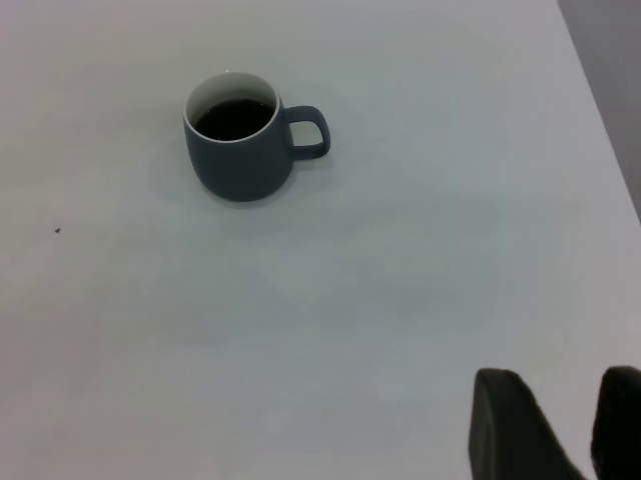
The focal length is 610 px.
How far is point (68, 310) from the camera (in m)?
0.520
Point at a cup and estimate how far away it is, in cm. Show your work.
Position in the image: (241, 165)
Edge pixels: (210, 78), (285, 180)
Apparent size = sqrt((285 - 210)^2 + (180 - 78)^2) = 127 px
True size ≈ 11.5 cm
Depth = focal length * true size / apparent size = 610 * 11.5 / 127 = 55.2 cm
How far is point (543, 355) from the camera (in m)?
0.500
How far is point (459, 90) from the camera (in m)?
0.652
